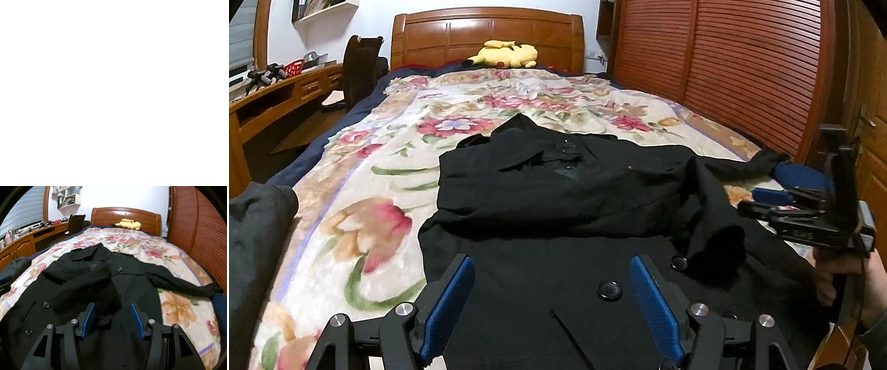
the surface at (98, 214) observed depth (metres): 1.33
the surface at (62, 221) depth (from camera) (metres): 1.47
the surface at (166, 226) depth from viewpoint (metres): 1.27
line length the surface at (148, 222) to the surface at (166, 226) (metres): 0.41
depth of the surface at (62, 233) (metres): 1.37
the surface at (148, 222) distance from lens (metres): 1.27
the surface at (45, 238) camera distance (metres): 1.03
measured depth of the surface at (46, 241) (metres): 1.09
